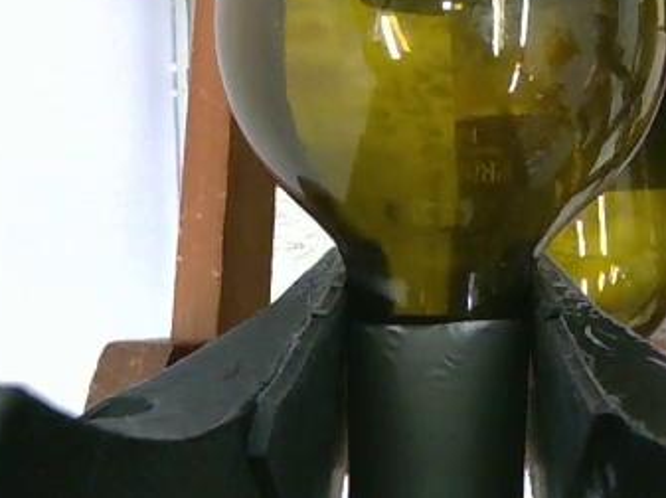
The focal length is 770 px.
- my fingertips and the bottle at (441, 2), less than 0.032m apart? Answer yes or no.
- No
